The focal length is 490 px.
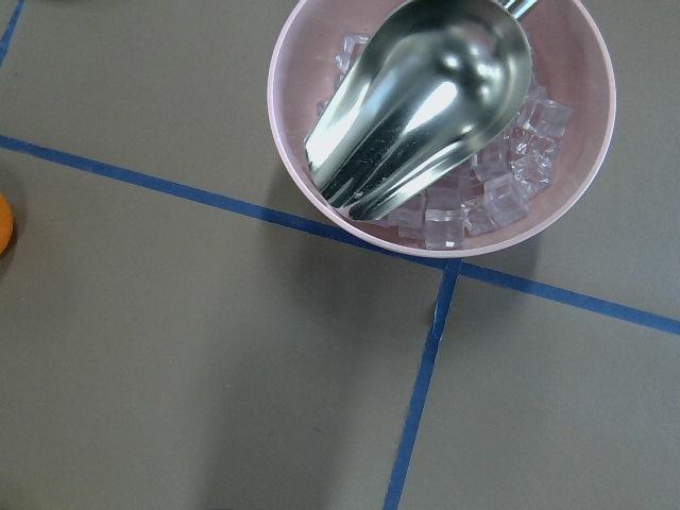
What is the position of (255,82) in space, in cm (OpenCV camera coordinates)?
(-6.9, -13.7, 39.4)

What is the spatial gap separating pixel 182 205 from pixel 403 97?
0.187 m

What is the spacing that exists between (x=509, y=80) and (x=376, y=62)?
8.0 centimetres

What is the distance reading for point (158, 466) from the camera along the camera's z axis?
0.346 m

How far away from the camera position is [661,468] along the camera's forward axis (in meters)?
0.333

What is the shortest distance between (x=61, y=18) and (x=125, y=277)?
23.1cm

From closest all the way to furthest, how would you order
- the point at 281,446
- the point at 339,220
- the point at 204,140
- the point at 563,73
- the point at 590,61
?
the point at 339,220 → the point at 590,61 → the point at 563,73 → the point at 281,446 → the point at 204,140

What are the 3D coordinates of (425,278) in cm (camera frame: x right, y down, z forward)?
(6.2, 1.9, 36.2)

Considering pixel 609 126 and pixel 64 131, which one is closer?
pixel 609 126

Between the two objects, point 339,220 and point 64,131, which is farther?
point 64,131

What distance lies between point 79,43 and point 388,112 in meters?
0.280

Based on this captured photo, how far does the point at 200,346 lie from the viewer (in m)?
0.360

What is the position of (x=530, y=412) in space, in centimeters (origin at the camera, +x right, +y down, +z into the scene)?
(13.2, 11.1, 34.3)

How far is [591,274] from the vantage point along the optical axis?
0.357 metres

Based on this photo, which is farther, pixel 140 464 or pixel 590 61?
pixel 140 464

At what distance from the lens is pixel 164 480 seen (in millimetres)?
345

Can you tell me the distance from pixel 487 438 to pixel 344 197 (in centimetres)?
19.4

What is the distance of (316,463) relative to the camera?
0.343 m

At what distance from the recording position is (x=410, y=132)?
11.96 inches

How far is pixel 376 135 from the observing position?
0.306m

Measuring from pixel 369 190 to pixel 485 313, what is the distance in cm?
12.9

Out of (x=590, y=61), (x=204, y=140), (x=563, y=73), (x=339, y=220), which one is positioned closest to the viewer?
(x=339, y=220)

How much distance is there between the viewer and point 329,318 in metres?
0.359
